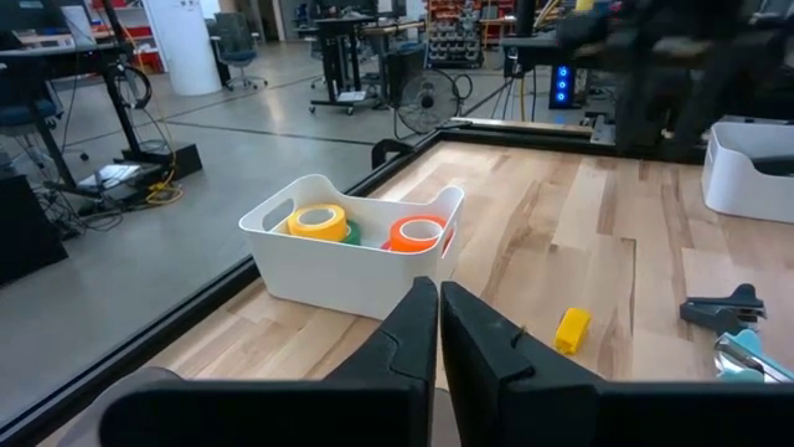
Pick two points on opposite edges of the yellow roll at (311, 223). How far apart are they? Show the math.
Real size ≈ 6.1 cm
Endpoints: (288, 223), (345, 223)
Size in the image = 345 − 288 = 57 px
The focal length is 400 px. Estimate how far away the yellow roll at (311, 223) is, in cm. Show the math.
Distance = focal length × real size ÷ size in the image = 400 × 6.1 ÷ 57 = 42.8 cm
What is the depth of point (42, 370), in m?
1.451
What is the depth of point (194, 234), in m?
2.285
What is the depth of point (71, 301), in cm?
179.8
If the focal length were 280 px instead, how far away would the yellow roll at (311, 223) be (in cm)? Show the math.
Distance = focal length × real size ÷ size in the image = 280 × 6.1 ÷ 57 = 30.0 cm
